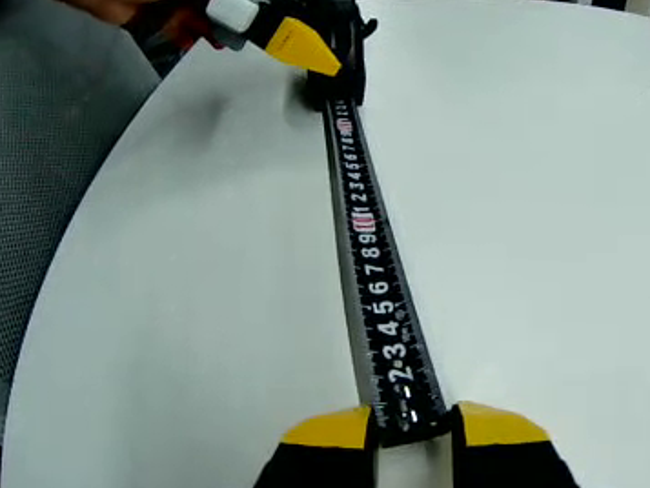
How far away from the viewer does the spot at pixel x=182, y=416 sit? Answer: 5.5 inches.
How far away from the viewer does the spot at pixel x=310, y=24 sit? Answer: 9.9 inches.
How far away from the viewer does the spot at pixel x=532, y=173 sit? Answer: 8.1 inches.
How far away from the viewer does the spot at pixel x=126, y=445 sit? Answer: 5.2 inches.
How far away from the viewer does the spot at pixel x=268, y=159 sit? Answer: 10.0 inches.
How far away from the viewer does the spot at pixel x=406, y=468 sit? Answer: 4.5 inches.
